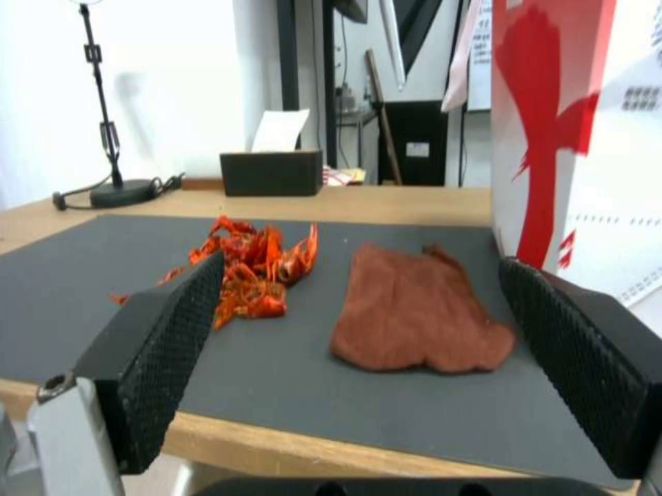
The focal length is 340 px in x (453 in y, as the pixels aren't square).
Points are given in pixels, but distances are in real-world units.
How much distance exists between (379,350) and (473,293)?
15.8 cm

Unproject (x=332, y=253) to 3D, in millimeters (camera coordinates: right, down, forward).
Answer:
(2, 4, 505)

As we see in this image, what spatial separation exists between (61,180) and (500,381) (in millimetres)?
1324

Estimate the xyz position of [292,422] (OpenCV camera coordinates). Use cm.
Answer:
(-2.9, 9.5, 24.5)

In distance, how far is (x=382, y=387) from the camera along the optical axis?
27.0 cm

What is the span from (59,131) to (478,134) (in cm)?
248.7

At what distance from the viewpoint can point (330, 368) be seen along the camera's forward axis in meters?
0.291

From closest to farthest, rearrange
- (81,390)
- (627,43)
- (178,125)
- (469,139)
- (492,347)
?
(81,390) < (627,43) < (492,347) < (178,125) < (469,139)

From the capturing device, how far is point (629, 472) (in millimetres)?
74

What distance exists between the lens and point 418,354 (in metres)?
0.281

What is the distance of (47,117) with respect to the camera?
102.5cm

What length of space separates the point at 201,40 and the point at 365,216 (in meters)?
0.571

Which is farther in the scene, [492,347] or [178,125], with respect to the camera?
[178,125]

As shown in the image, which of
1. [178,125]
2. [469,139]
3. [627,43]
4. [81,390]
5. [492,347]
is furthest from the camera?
[469,139]

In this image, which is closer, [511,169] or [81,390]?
[81,390]

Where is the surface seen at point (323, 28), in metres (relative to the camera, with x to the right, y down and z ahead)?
(-0.027, -0.602, 1.216)

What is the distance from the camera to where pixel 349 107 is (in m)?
1.963

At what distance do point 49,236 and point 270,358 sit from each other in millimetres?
580

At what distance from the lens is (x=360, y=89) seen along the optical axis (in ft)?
9.045

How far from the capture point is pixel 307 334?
0.335 meters

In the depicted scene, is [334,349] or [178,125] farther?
[178,125]

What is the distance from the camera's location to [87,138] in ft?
3.337

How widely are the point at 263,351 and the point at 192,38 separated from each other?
0.779m
